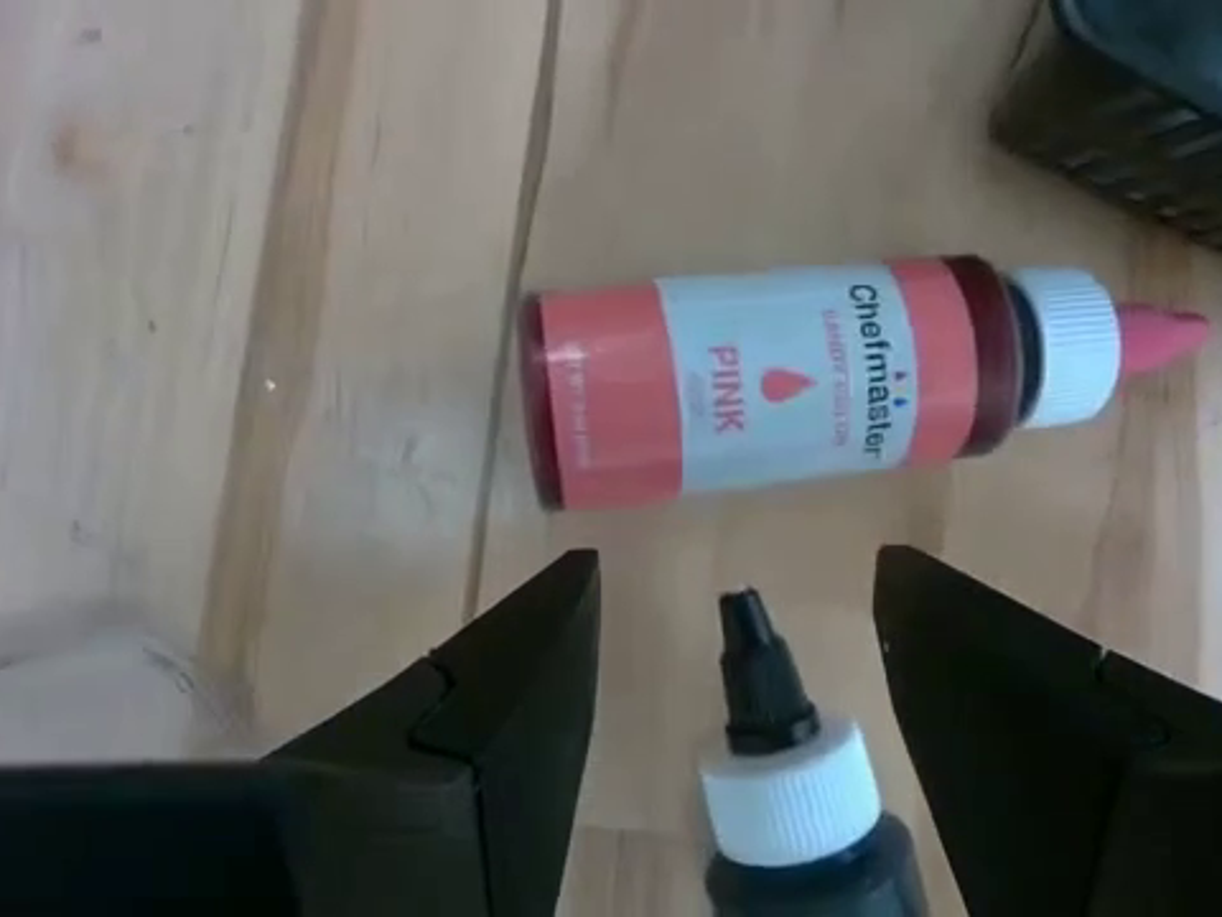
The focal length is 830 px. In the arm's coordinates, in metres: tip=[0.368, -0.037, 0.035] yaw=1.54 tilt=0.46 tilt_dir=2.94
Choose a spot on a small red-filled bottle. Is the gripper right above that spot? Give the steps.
Small red-filled bottle: pixel (798, 373)
Going straight down, the gripper lands at: (715, 579)
Offset right in the image ~ 0.008 m
Offset up in the image ~ 0.032 m
Image right, in the arm's axes = (cos(yaw), sin(yaw)) = (cos(1.54), sin(1.54)) = (0.031, 1.000)
Image up, in the arm's axes = (-sin(yaw), cos(yaw)) = (-1.000, 0.031)
Move = offset right * image right + offset up * image up = 0.008 * (0.031, 1.000) + 0.032 * (-1.000, 0.031) = (-0.032, 0.009) m
Goal = tip + move = (0.368, -0.037) + (-0.032, 0.009) = (0.336, -0.028) m
Length of the move = sqrt((-0.032)**2 + 0.009**2) = 0.033 m
Lined up (within 0.02 m)? 0.033 >= 0.02, so no
